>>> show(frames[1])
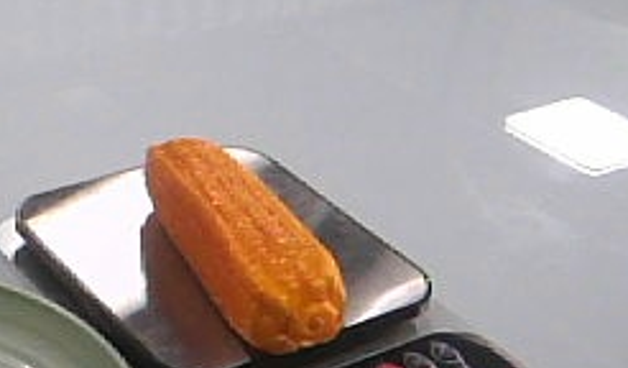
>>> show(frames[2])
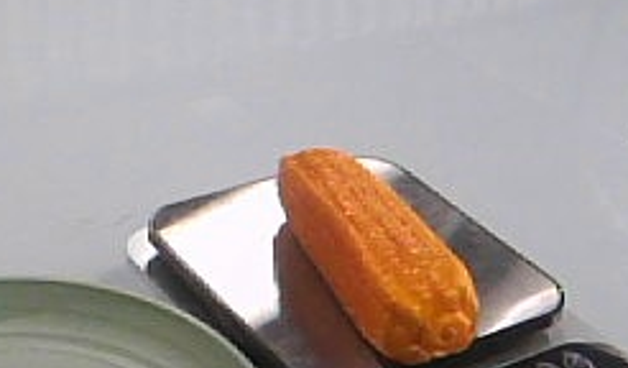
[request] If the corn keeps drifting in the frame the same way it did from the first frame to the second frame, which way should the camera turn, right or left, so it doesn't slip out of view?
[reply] Right.
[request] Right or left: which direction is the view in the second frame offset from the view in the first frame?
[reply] Left.
